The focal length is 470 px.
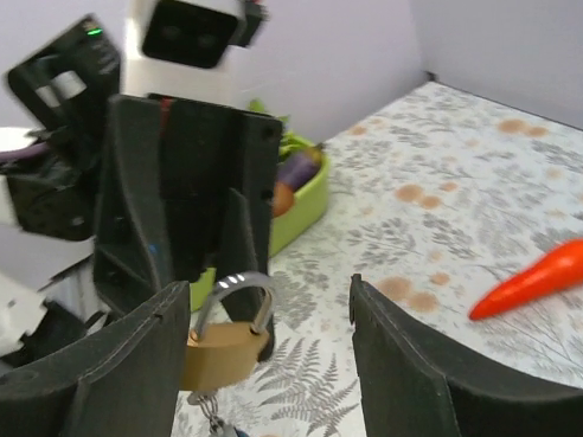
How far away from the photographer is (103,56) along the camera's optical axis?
277 millimetres

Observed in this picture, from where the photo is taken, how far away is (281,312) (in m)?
0.60

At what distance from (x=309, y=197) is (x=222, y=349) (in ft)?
1.58

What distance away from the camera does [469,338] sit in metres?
0.48

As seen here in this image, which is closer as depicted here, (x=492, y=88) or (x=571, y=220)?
(x=571, y=220)

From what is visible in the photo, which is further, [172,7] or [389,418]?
[172,7]

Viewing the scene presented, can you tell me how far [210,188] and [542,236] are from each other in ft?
1.50

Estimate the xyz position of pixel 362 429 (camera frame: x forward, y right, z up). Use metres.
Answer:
(0.448, 0.068, -0.205)

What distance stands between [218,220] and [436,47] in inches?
30.91

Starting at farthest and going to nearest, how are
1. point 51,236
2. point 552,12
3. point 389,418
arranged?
point 552,12 > point 51,236 > point 389,418

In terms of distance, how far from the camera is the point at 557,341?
453mm

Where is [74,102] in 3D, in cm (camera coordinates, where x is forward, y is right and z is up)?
(27.8, -13.2, 7.0)

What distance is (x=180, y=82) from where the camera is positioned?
23.6cm

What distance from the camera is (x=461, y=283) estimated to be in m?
0.54

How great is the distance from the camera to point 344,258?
63.2cm

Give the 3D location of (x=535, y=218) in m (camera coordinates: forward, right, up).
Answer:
(0.579, 0.298, 0.000)

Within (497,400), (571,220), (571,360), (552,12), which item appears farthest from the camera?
(552,12)

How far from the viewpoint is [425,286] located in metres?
0.56

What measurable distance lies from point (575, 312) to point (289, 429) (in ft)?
1.02

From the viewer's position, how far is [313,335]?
21.75 inches

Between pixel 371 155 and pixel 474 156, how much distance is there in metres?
0.17

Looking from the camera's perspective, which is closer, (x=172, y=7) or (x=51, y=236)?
(x=172, y=7)

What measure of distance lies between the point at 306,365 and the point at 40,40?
575mm
